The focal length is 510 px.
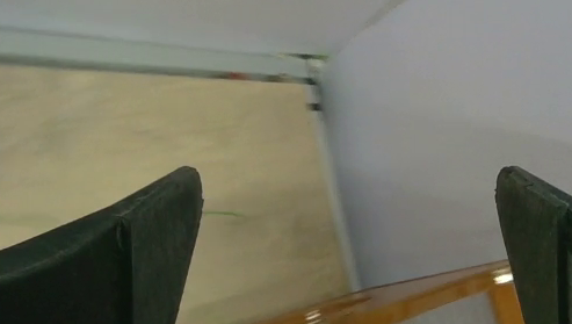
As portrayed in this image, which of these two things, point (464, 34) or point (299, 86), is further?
point (299, 86)

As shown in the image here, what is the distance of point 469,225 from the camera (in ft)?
1.30

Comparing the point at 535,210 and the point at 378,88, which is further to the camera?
the point at 378,88

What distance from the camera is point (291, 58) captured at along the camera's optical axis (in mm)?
530

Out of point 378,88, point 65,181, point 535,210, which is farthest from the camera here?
point 378,88

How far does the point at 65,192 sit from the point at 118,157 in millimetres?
44

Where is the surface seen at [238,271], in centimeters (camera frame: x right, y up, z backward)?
(-3.6, -8.5, -41.3)

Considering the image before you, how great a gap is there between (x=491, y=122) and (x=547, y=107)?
0.05m

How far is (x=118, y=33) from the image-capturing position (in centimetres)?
43.1

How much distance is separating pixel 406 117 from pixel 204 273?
21.8cm

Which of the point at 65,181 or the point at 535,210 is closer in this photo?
the point at 535,210

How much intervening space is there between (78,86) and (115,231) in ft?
1.07

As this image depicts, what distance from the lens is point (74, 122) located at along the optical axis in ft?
1.27

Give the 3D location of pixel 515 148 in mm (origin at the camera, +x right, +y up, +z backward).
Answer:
(172, 10, -359)

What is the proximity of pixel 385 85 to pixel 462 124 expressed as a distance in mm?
99

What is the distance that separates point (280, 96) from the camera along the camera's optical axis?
1.609 ft

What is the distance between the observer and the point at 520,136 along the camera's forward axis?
0.36 metres

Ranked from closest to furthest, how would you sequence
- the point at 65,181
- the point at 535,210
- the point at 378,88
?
1. the point at 535,210
2. the point at 65,181
3. the point at 378,88

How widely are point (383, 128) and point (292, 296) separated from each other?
0.570ft

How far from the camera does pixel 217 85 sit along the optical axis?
1.501 ft

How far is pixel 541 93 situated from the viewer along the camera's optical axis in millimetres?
340

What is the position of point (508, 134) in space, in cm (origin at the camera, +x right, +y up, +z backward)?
(16.9, 2.1, -36.4)

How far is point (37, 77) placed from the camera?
383mm
